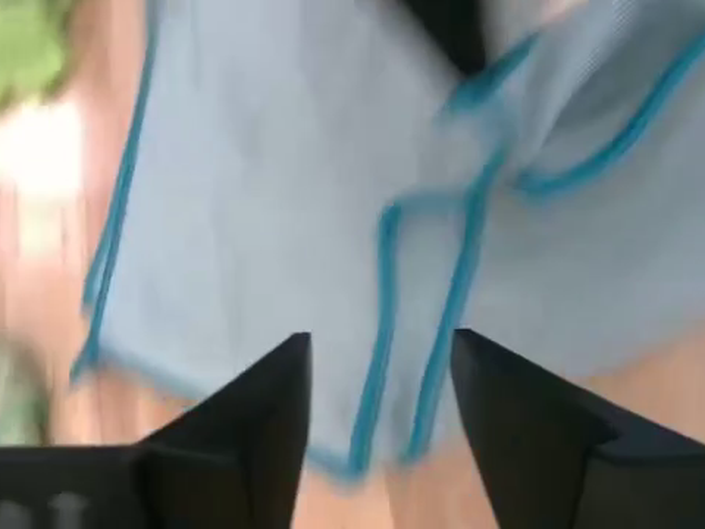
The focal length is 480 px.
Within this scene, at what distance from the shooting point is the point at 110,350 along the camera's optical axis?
0.25 metres

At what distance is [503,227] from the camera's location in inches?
6.11

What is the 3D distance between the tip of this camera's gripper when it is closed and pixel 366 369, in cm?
6.6

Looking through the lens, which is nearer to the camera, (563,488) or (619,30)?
(563,488)

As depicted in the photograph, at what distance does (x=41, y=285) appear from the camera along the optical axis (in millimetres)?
285

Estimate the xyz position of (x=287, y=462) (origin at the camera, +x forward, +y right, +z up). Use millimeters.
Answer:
(77, -11, -32)

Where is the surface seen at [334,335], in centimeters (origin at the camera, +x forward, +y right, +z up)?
(18.1, -0.7, -2.7)

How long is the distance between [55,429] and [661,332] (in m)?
0.30

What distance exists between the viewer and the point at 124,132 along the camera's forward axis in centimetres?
26.0

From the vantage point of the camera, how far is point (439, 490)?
0.16 m

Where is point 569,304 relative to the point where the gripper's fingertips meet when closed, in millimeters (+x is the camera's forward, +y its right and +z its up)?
(34, 58, 8)

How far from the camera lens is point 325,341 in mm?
183

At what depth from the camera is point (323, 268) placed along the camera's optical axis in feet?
0.61

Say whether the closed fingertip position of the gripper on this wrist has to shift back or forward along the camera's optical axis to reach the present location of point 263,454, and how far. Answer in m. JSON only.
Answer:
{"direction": "back", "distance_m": 0.046}

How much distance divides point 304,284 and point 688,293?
0.12 meters

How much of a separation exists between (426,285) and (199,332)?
111 mm

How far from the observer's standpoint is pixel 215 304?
0.21 m

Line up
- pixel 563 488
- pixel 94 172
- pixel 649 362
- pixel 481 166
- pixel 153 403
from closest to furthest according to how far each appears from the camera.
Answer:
1. pixel 563 488
2. pixel 649 362
3. pixel 481 166
4. pixel 153 403
5. pixel 94 172

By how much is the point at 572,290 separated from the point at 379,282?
0.06 metres

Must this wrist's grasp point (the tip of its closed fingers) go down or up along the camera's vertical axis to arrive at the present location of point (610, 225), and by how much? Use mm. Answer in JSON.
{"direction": "up", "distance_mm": 31}

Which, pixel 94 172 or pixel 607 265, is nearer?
pixel 607 265

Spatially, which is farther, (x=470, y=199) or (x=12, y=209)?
(x=12, y=209)

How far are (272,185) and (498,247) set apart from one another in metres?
0.10

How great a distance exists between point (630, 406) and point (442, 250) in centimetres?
7.1

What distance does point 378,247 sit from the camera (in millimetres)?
176

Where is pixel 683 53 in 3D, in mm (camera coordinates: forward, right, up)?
(136, 93, 59)

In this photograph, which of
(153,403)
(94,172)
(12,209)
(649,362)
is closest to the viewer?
(649,362)
